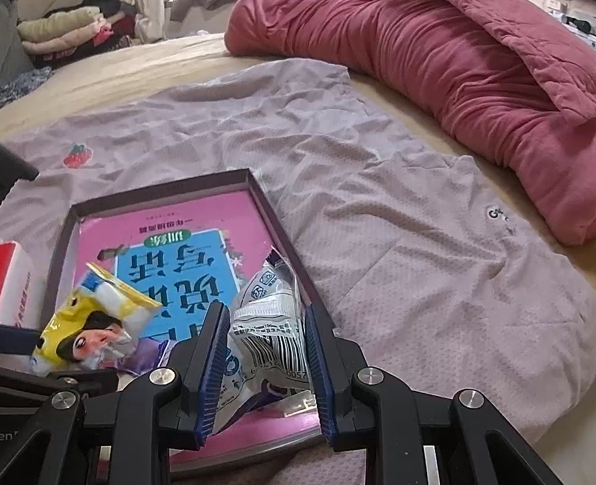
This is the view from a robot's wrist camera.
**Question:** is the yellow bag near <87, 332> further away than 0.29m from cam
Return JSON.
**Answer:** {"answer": false}

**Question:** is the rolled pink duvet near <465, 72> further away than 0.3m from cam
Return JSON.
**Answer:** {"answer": true}

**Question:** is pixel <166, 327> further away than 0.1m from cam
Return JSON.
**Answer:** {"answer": true}

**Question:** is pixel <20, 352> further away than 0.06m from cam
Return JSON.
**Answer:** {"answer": true}

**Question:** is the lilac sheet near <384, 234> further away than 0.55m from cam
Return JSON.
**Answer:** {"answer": false}

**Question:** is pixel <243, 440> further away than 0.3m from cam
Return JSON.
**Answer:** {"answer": false}

